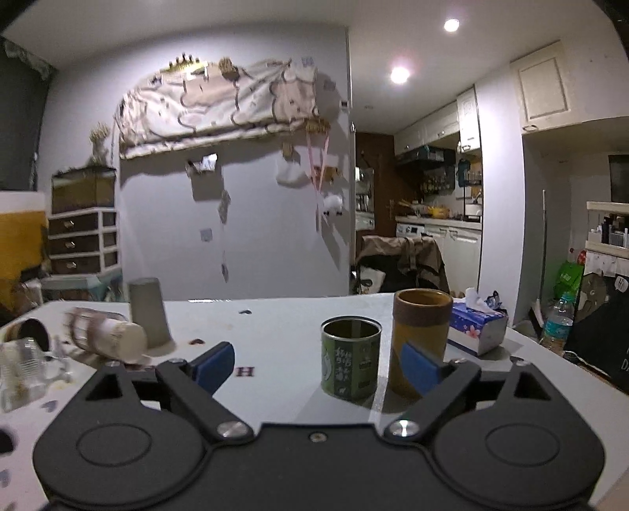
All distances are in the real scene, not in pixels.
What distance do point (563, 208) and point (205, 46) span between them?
91.92 inches

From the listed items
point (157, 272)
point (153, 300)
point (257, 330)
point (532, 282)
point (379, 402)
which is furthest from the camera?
point (532, 282)

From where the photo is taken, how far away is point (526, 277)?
1466 millimetres

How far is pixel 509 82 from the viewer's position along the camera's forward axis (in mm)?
1241

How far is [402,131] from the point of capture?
3063 millimetres

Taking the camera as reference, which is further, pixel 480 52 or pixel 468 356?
pixel 480 52

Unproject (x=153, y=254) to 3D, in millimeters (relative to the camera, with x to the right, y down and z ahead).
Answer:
(-799, -89, 1227)

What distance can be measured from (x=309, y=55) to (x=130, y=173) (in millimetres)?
1036

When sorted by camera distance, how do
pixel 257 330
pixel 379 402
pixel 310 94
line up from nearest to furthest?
pixel 379 402 → pixel 257 330 → pixel 310 94

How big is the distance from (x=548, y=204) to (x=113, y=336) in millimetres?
2090

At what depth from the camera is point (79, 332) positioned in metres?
0.354

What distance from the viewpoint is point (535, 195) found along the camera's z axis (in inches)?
54.08

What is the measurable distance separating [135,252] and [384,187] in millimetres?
2941

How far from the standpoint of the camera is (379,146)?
131.28 inches

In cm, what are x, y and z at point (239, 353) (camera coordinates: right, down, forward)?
(-13.1, 12.8, 44.2)

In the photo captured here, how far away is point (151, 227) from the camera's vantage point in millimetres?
1202

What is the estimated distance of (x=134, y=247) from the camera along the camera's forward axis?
1.204 m

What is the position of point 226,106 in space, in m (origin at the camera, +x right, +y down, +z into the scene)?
(-0.428, -0.749, 1.116)

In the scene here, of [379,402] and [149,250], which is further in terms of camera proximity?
[149,250]

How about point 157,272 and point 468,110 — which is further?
point 468,110

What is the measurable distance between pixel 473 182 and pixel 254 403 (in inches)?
92.04

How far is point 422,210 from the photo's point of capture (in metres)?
3.004

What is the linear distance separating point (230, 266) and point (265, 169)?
0.467 meters
